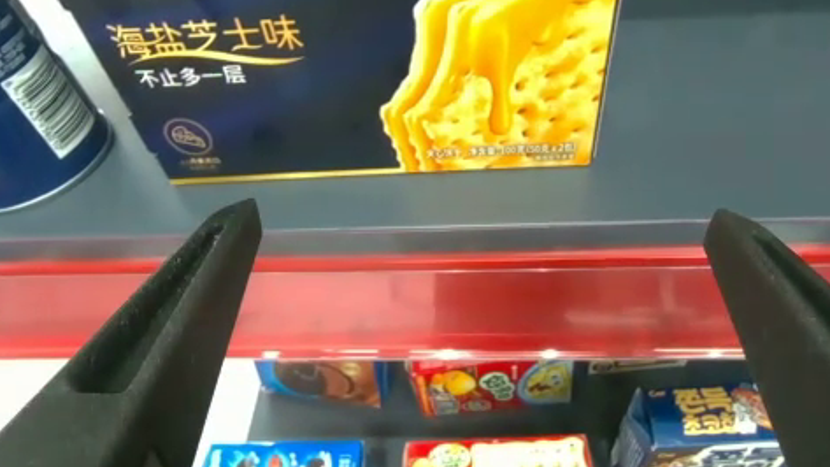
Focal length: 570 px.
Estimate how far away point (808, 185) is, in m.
0.20
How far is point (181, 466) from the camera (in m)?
0.09
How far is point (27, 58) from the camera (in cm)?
19.7
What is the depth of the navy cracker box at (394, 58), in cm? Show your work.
Actual size: about 16.5 cm
Opposite edges: (99, 58), (608, 58)
Size in pixels = 608 - 99 = 509 px
Depth = focal length * actual size / size in pixels = 570 * 16.5 / 509 = 18.5 cm
